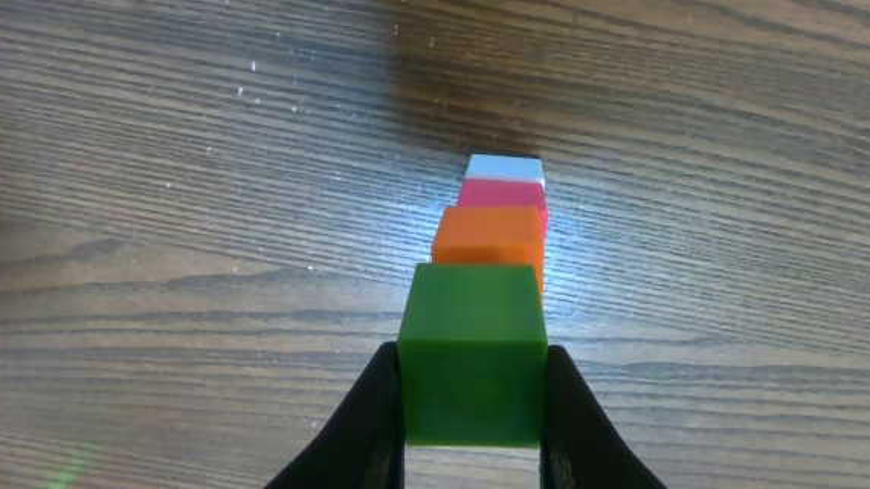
What would the green cube near x=472, y=344 measure tip to tip, in centimetres? No need to be exact.
3
What's the 3D distance the green cube near x=472, y=344 to the orange cube near x=486, y=234, in centimetres? No need to be exact.
4
is the green cube near x=472, y=344 over 5.6 centimeters wide
(yes/no)
No.
Looking at this photo, what's the depth of the orange cube near x=486, y=234, in centimetres? No need to be exact.
12
